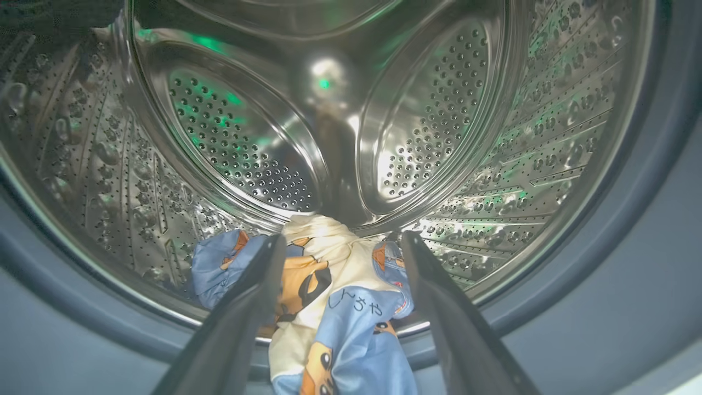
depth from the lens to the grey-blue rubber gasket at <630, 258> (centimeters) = 11.4
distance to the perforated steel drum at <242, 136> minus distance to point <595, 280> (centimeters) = 28.7
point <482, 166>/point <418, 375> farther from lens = point <482, 166>
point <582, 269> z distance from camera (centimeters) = 13.6
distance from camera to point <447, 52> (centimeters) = 37.4
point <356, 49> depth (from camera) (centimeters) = 35.3
